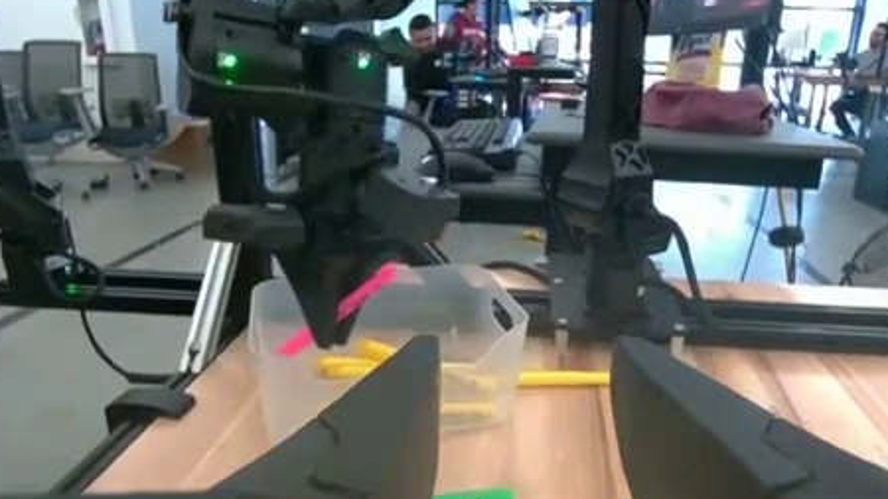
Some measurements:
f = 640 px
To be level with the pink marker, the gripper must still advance 0.304 m.
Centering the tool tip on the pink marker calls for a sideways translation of 0.068 m left.
